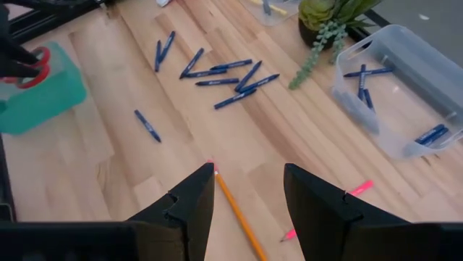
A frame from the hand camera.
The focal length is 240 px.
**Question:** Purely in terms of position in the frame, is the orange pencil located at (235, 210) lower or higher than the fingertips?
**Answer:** lower

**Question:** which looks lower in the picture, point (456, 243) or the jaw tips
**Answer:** point (456, 243)

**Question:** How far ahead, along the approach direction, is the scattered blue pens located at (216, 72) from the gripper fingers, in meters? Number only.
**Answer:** 0.398

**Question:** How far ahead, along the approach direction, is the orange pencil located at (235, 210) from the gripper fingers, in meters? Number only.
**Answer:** 0.207

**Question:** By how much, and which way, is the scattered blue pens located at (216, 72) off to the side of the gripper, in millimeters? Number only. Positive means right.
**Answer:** -38

